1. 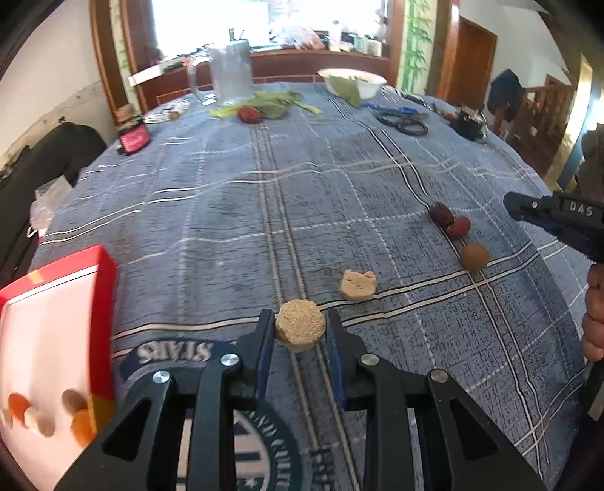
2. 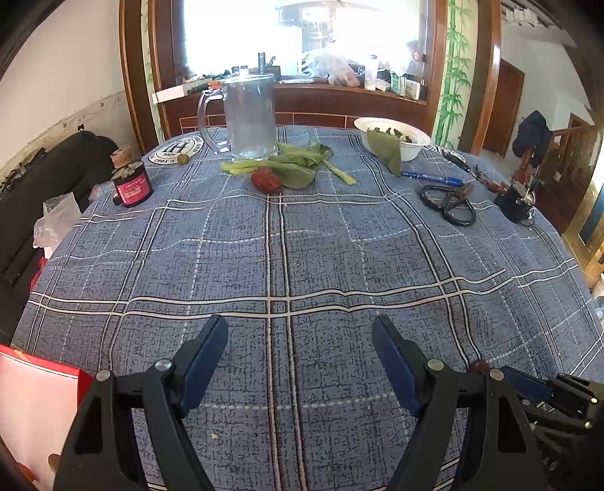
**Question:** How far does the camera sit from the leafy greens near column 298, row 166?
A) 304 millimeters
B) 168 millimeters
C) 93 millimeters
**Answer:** A

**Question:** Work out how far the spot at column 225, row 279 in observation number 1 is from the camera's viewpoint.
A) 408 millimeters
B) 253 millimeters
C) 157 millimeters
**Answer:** C

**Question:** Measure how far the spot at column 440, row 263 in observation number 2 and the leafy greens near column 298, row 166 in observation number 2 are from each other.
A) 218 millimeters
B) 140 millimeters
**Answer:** A

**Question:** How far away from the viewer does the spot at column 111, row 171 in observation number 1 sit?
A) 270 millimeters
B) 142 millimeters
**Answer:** A

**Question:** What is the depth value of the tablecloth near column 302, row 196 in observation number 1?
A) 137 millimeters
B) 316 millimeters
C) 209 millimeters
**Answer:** C

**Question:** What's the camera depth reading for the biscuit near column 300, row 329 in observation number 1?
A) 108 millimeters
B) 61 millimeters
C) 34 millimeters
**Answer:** A

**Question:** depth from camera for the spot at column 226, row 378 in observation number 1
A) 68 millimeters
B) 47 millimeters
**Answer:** A

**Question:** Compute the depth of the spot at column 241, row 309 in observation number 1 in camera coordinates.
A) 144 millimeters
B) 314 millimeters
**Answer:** A

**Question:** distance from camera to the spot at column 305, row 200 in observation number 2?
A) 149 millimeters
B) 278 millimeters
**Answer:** B

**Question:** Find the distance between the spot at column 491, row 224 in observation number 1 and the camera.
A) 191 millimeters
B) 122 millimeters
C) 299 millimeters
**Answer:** A

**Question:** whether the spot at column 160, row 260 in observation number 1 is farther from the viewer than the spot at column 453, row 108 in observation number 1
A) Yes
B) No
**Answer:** B

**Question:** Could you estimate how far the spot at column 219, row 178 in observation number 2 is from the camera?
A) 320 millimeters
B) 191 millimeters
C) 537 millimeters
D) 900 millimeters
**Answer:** A

